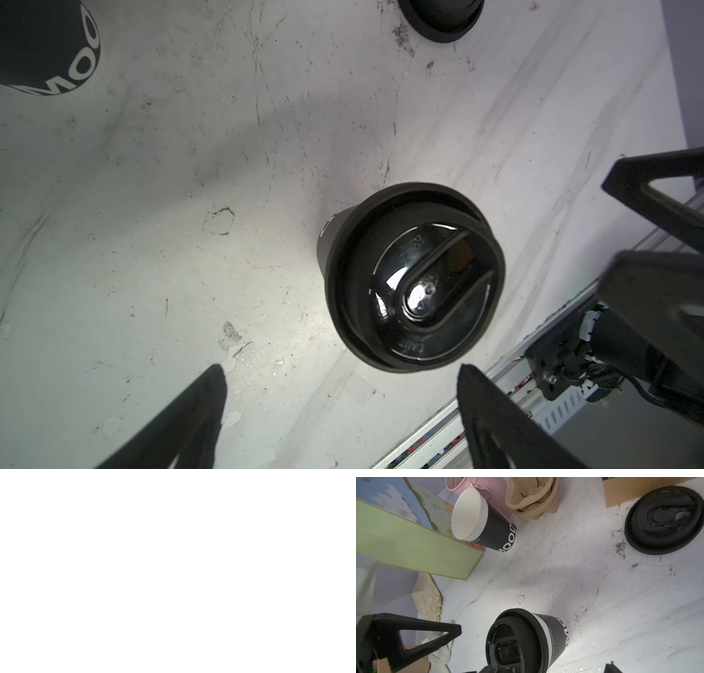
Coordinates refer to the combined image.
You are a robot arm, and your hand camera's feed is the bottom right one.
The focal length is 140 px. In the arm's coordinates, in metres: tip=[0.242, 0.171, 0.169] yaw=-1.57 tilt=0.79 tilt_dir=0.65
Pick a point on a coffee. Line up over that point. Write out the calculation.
Coffee: at (524, 644)
Going straight down, the gripper lands at: (594, 637)
Gap right in the picture ≈ -0.039 m
Gap up in the picture ≈ 0.009 m, ignoring height (the point only appears below the landing spot because of the viewpoint)
Picture right, in the arm's axes = (cos(yaw), sin(yaw)) = (cos(-1.57), sin(-1.57)) = (0.001, -1.000)
Picture up, in the arm's axes = (-sin(yaw), cos(yaw)) = (1.000, 0.001)
Move = gap right × picture right + gap up × picture up = -0.039 × (0.001, -1.000) + 0.009 × (1.000, 0.001) = (0.009, 0.039) m
New position = tip + move = (0.242, 0.171) + (0.009, 0.039) = (0.251, 0.210) m
Length of the move = √(0.009² + 0.039²) = 0.040 m
Already lined up (within 0.02 m)? 0.040 ≥ 0.02, so no
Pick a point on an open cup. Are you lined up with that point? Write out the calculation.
Open cup: at (482, 524)
Going straight down, the gripper lands at: (594, 637)
Gap right in the picture ≈ -0.157 m
Gap up in the picture ≈ 0.180 m
Picture right, in the arm's axes = (cos(yaw), sin(yaw)) = (cos(-1.57), sin(-1.57)) = (0.001, -1.000)
Picture up, in the arm's axes = (-sin(yaw), cos(yaw)) = (1.000, 0.001)
Move = gap right × picture right + gap up × picture up = -0.157 × (0.001, -1.000) + 0.180 × (1.000, 0.001) = (0.180, 0.157) m
New position = tip + move = (0.242, 0.171) + (0.180, 0.157) = (0.422, 0.328) m
Length of the move = √(0.180² + 0.157²) = 0.239 m
Lined up (within 0.02 m)? 0.239 ≥ 0.02, so no
